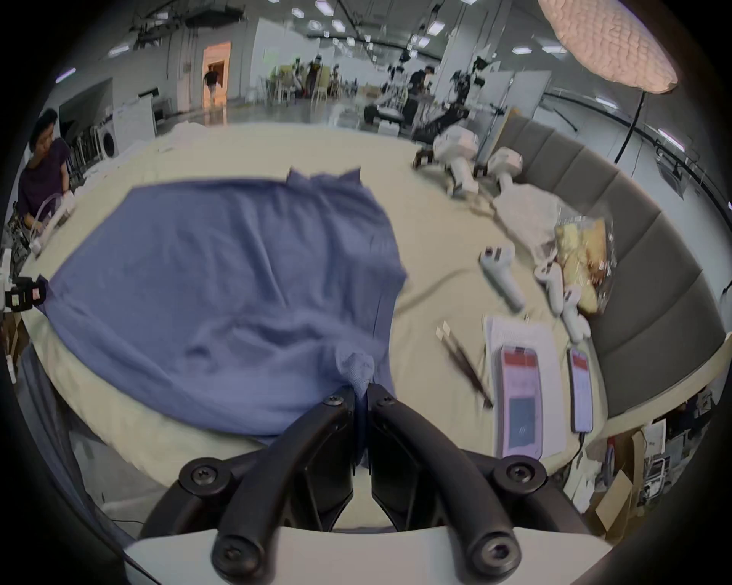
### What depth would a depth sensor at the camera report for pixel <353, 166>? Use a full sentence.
From the viewpoint of this photo, pixel <353, 166> is 502 millimetres away.

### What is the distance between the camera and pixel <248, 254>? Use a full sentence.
The picture puts pixel <248, 254> at a depth of 251 millimetres.

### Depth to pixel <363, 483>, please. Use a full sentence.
The distance from the camera to pixel <363, 483> is 143 millimetres.

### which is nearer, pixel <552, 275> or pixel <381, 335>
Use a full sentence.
Between pixel <552, 275> and pixel <381, 335>, the one closer to the camera is pixel <381, 335>.

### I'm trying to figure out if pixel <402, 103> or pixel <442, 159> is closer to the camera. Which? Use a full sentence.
Depth-wise, of pixel <402, 103> and pixel <442, 159>, the nearer is pixel <442, 159>.

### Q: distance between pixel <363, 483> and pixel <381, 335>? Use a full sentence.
From pixel <363, 483> to pixel <381, 335> it is 150 millimetres.

